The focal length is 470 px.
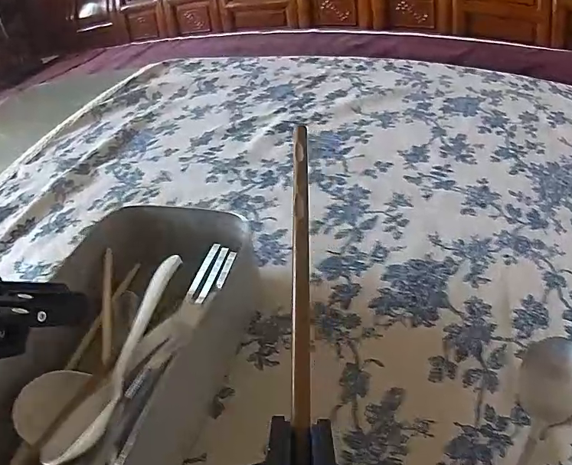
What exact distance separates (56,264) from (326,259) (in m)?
0.238

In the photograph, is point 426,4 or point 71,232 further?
point 426,4

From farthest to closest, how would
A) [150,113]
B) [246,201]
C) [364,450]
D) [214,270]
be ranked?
[150,113]
[246,201]
[214,270]
[364,450]

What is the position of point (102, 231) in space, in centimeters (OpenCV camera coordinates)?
(-13.1, -0.4, 32.3)

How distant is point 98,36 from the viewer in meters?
1.642

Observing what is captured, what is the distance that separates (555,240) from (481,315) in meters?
0.106

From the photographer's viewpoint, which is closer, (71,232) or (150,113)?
(71,232)

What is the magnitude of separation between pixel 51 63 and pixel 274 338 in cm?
182.7

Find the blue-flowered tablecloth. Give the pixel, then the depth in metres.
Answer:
(495, 199), 0.364 metres

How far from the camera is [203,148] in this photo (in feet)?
1.650

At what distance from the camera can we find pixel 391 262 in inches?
12.79

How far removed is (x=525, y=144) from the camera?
0.436 m

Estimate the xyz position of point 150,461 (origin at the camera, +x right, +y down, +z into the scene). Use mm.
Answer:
(-64, 104, 193)

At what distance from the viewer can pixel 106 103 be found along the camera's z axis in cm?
67.0

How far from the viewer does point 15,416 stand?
22.3 cm

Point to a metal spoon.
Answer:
(548,374)

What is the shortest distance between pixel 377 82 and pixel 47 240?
43.7 centimetres

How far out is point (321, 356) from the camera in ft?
0.885

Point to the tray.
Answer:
[187,420]

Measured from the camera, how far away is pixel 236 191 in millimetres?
422
